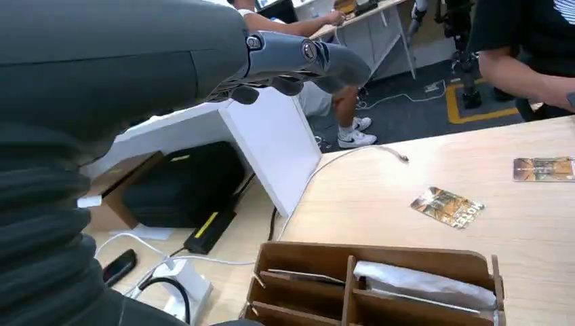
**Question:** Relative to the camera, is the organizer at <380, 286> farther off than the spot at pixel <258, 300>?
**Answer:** no

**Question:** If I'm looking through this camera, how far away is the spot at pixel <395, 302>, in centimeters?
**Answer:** 20.7 cm

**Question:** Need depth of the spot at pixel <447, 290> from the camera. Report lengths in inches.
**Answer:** 7.6 in

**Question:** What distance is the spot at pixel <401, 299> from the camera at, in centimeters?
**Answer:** 20.4 cm

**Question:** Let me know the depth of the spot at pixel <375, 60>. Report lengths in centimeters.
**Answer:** 235.9 cm

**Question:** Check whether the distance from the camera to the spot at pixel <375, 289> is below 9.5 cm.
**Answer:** no

